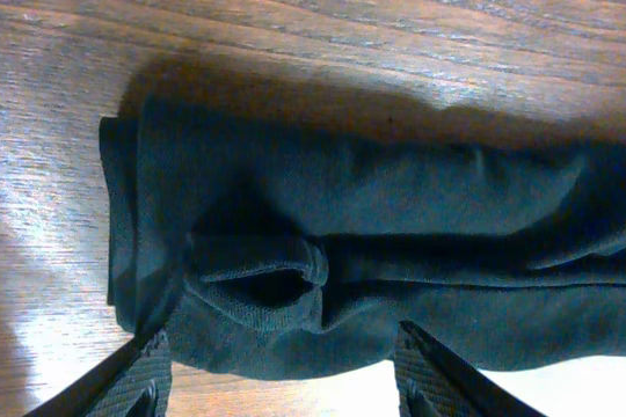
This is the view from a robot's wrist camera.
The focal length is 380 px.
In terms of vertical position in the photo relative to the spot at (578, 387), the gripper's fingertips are further up.
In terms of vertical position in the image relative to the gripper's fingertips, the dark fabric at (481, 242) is further up.
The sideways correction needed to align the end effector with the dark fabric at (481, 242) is 76mm right.
